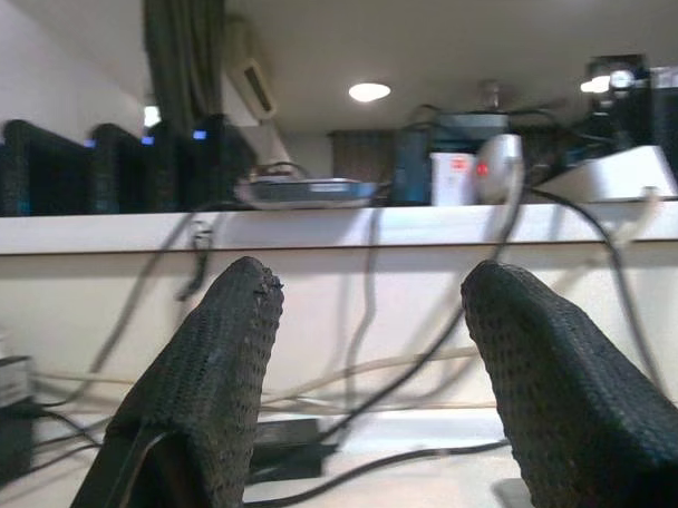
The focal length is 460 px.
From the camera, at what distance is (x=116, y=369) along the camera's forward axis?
0.451 meters

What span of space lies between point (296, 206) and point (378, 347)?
0.518ft

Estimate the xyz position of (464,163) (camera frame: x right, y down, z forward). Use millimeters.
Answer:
(133, -96, 478)

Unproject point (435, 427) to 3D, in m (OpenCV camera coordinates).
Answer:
(0.093, 0.168, 0.433)

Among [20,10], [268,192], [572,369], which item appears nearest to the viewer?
[572,369]

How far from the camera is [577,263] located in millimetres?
439

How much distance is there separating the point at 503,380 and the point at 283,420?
1.233ft

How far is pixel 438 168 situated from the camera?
0.483 metres

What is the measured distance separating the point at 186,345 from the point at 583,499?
0.195 feet

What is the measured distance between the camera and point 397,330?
44.3 centimetres

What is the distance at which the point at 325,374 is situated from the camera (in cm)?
43.7

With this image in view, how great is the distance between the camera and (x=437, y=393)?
17.48 inches

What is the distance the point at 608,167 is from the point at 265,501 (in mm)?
400

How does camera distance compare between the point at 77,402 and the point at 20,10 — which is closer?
the point at 77,402

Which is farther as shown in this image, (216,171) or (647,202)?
(216,171)

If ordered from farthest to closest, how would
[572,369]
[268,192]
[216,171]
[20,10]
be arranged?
1. [20,10]
2. [216,171]
3. [268,192]
4. [572,369]

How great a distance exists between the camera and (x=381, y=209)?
42.1cm

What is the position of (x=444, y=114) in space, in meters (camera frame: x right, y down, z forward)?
(0.113, -0.150, 0.484)

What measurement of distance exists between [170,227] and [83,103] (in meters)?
0.633

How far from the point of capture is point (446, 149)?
19.05 inches

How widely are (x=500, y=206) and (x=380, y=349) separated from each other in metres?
0.175

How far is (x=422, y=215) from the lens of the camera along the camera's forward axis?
1.374 feet

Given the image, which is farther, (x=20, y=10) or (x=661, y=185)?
(x=20, y=10)
